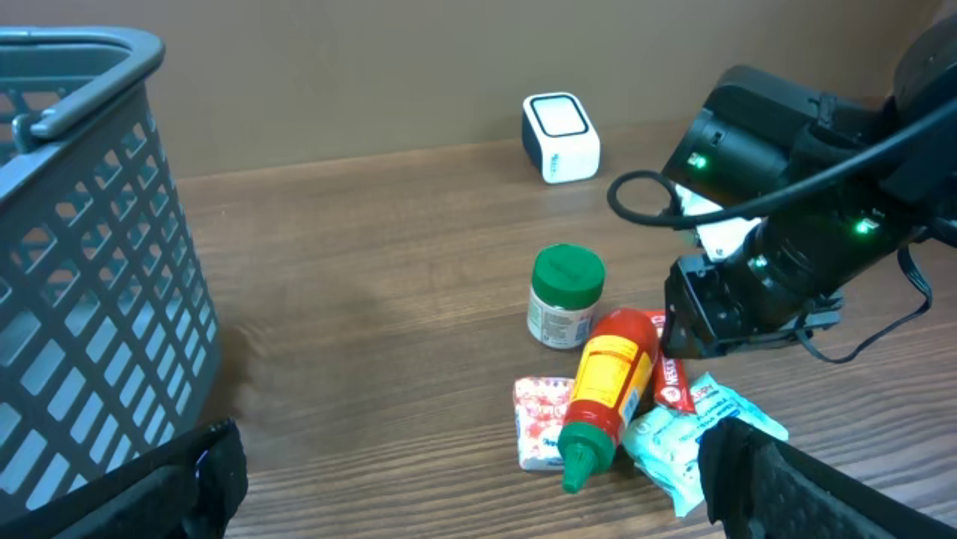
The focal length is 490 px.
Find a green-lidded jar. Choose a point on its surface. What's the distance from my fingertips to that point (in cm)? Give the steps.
Where the fingertips would meet: at (475, 443), depth: about 9.5 cm
Green-lidded jar: at (570, 268), depth: about 44.6 cm
Ahead = object depth - fingertip depth = 44.6 - 9.5 = 35.1 cm
Right of the fingertips: about 8.3 cm
Down from the fingertips: about -3.6 cm
Total distance = sqrt(ahead^2 + right^2 + down^2) = sqrt(35.1^2 + 8.3^2 + (-3.6)^2) = 36.2 cm
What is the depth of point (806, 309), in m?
0.29
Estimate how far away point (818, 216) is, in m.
0.25
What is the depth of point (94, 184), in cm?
26.3
